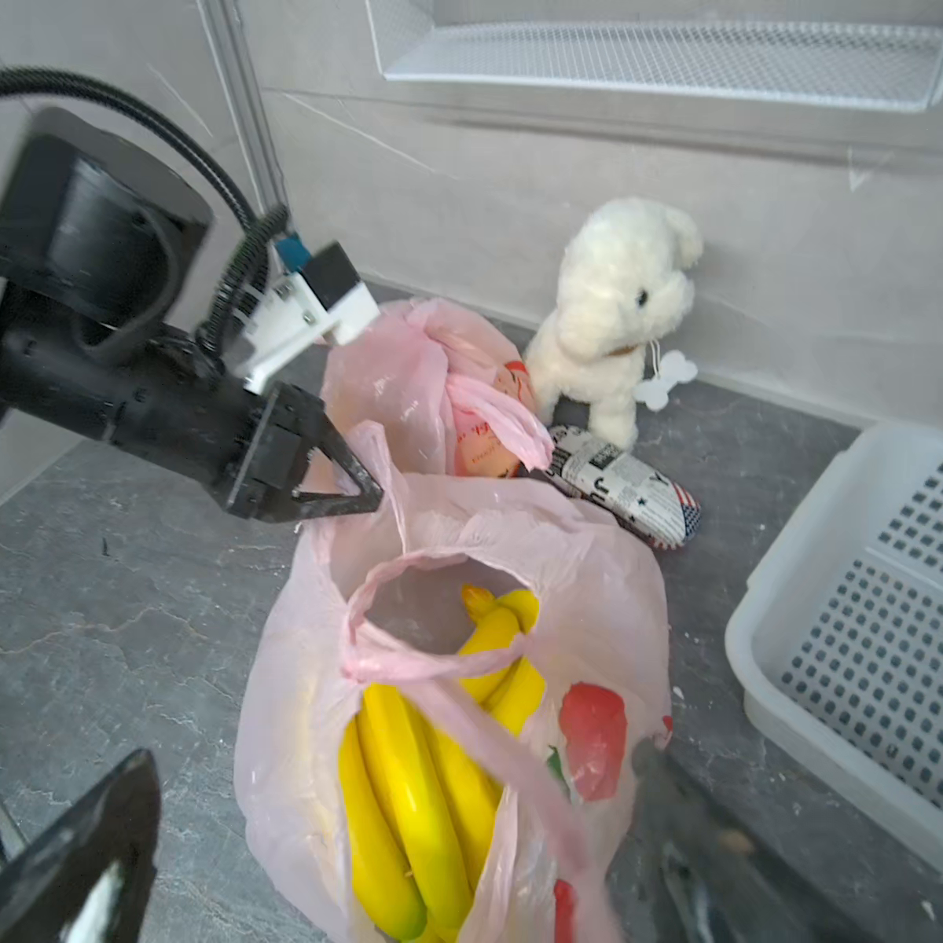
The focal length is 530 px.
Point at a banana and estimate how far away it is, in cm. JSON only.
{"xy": [368, 872], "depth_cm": 22.2}
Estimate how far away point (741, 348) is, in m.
0.583
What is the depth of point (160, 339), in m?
0.249
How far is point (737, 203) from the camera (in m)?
0.506
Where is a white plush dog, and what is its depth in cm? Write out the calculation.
Position in the image: (625, 299)
Opposite edges: (557, 294), (663, 335)
Size in the image = sqrt((663 - 557)^2 + (335 - 294)^2) = 114 px
Actual size: about 9.4 cm
Depth = focal length * actual size / size in the image = 530 * 9.4 / 114 = 43.7 cm
